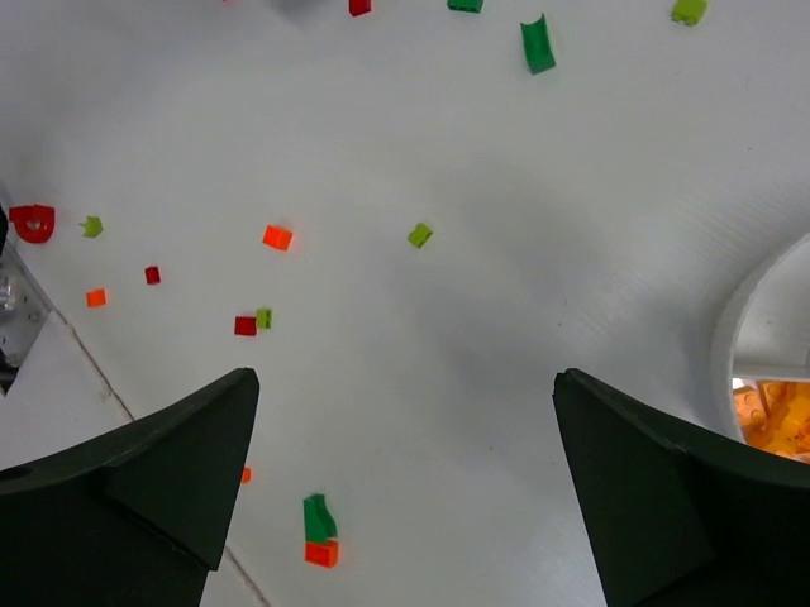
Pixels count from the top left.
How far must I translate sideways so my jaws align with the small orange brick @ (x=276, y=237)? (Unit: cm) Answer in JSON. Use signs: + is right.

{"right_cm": -10.5}

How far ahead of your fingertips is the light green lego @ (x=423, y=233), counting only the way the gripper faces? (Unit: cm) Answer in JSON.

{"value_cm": 19.2}

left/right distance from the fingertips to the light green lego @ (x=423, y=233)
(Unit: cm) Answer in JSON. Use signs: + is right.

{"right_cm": 1.1}

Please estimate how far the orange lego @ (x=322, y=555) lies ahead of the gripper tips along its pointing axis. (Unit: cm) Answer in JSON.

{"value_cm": 2.4}

